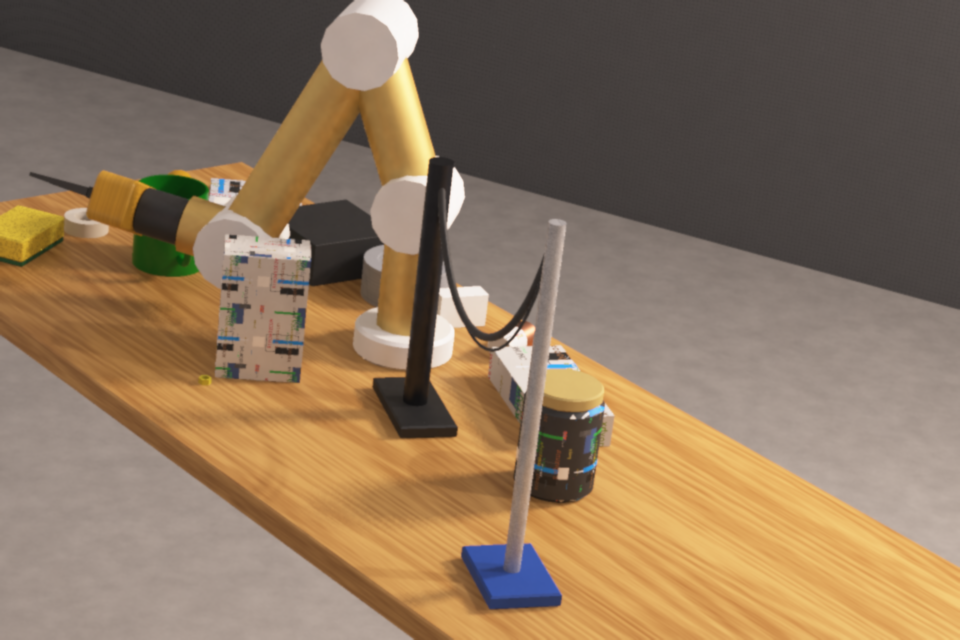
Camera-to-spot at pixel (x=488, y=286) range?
16.9 feet.
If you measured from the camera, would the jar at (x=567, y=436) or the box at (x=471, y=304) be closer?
The jar.
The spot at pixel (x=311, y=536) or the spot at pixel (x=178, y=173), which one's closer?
The spot at pixel (x=311, y=536).
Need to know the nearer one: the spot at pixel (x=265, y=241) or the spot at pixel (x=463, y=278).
The spot at pixel (x=265, y=241).
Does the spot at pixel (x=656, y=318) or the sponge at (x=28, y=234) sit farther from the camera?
The spot at pixel (x=656, y=318).
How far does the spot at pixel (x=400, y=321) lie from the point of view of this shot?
9.2 feet.
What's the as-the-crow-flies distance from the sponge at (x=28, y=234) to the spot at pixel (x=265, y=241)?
1.3 feet.
